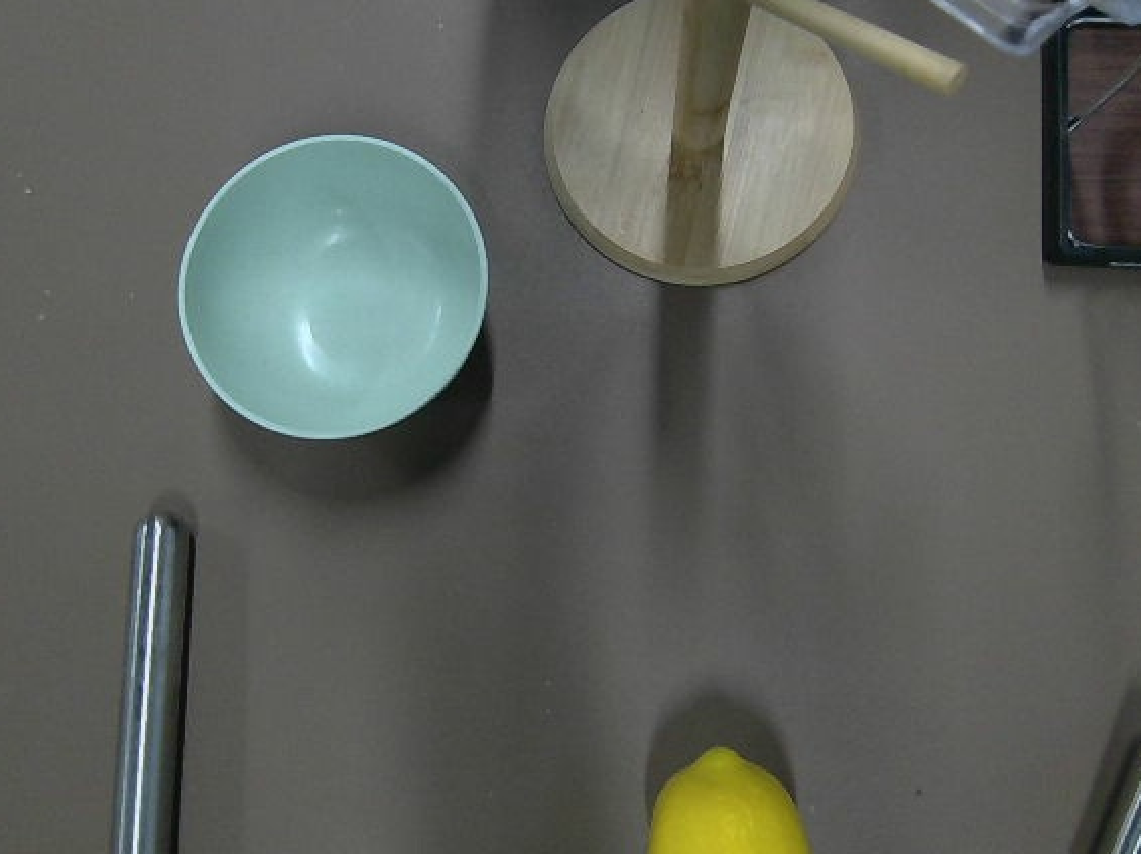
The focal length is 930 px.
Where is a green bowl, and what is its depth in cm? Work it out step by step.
Position in the image: (335, 270)
Edge pixels: (333, 135), (333, 438)
Apparent span = 438 - 135 = 303 px
Actual span ≈ 13.3 cm
Distance = focal length * actual span / apparent span = 930 * 13.3 / 303 = 40.8 cm
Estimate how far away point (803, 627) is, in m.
0.41
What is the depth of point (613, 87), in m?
0.45
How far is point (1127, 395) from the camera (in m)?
0.42
